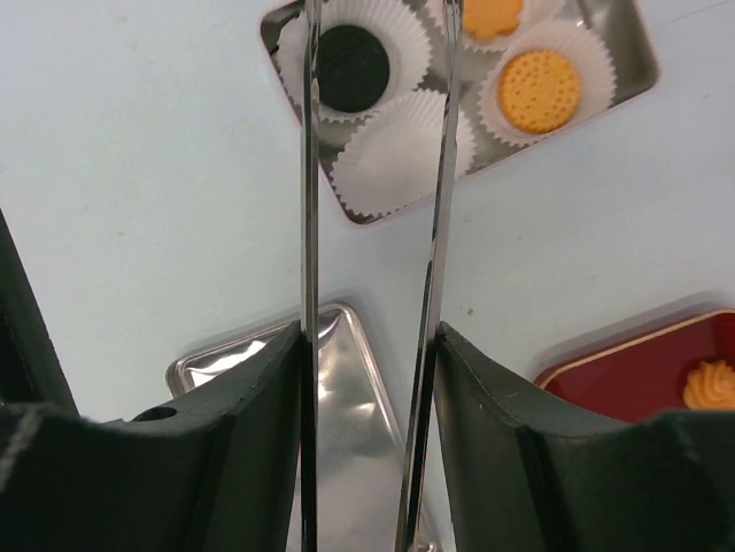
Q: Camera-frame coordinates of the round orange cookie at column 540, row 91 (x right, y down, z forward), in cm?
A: (9.9, -11.1, 26.4)
